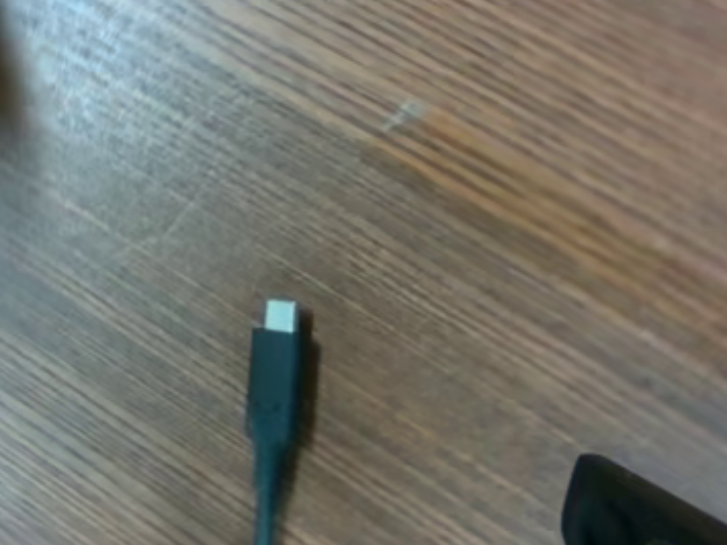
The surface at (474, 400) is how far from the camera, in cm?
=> Roughly 14.7 centimetres.
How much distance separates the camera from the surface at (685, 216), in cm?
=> It's about 14.8 centimetres away.
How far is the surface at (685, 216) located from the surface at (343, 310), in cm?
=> Roughly 7.2 centimetres.
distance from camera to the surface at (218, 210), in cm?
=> 14.6 centimetres, roughly.
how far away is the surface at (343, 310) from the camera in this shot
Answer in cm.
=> It's 14.6 centimetres away.
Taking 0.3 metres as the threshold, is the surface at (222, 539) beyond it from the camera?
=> No.
